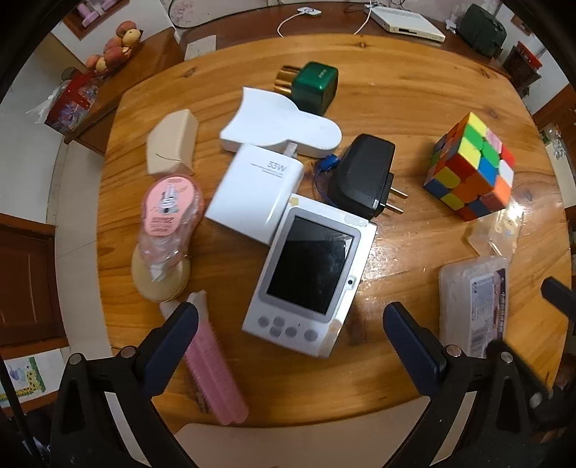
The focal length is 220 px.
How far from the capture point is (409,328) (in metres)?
0.08

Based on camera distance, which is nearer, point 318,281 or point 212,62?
point 318,281

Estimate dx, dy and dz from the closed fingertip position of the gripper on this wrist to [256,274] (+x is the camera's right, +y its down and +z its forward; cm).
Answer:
(-2.2, -1.2, 1.9)

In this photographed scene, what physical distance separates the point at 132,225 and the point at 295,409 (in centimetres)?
20.6

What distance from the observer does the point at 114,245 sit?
0.16m

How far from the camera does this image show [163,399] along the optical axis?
5.55 inches

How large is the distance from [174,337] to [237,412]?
0.301ft

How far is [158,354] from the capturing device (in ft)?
0.22

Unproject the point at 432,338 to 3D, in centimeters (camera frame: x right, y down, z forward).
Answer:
(5.8, 4.0, 6.9)

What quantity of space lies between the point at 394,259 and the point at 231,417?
0.16m

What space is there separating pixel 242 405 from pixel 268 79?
279mm

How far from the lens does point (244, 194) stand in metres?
0.13

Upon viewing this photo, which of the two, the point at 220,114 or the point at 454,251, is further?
the point at 220,114

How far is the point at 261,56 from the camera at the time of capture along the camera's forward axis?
0.578 feet

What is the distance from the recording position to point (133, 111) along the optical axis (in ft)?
0.59

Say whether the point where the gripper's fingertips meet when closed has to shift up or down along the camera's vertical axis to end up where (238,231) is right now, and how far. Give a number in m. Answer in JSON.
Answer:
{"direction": "up", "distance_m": 0.040}

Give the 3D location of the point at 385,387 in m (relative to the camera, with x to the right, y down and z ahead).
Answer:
(0.075, 0.114, 0.133)

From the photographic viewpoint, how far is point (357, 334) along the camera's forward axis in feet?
0.46

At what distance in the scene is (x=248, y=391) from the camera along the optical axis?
13.9cm

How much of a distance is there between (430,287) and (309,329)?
9.8cm

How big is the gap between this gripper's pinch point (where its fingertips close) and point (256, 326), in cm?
2.6

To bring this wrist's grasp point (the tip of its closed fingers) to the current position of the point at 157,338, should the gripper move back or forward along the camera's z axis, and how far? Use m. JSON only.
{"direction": "back", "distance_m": 0.058}

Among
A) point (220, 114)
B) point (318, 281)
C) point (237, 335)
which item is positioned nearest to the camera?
point (318, 281)

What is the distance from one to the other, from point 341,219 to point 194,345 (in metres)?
0.12

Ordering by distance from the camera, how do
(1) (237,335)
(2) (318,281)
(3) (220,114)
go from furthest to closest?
(3) (220,114)
(1) (237,335)
(2) (318,281)

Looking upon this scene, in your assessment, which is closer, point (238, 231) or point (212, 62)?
point (238, 231)

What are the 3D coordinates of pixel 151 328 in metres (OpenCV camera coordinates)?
(-0.116, 0.074, 0.150)
